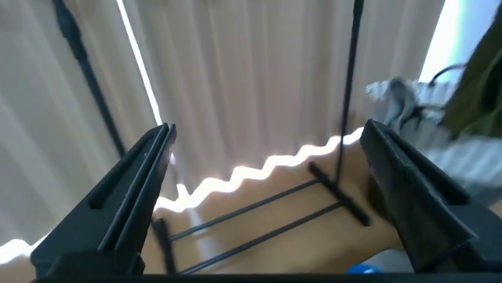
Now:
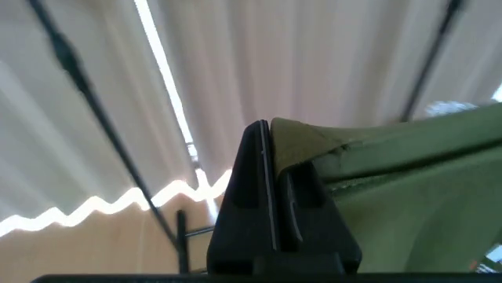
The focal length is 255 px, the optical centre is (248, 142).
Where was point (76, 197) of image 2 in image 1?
[40, 223]
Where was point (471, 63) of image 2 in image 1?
[384, 56]
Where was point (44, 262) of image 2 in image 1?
out of view
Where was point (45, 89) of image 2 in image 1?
[17, 94]
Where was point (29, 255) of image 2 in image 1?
out of view
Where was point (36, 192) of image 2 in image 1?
out of view
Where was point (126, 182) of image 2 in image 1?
hidden
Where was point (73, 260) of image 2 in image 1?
out of view
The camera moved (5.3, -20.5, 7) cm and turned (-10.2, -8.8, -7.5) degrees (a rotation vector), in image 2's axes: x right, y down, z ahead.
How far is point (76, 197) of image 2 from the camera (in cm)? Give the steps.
In image 1: (40, 223)
Lens distortion: small
Without the rotation = (40, 223) rotated by (10.2, 8.8, 7.5) degrees = (98, 148)
Parallax in y = 148 − 197 = -49 px
Pixels from centre = 148 − 142 = 6 px
Depth = (focal length × move down − pixels from centre × move ahead) ÷ parallax = (255 × (-20.5) − 6 × 7) ÷ (-49) = (-5227.5 − 42) ÷ (-49) = -5269.5 ÷ (-49) = 107.5 cm
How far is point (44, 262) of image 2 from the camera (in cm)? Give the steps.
In image 1: out of view, so can't triangulate
Depth ≈ 96.0 cm
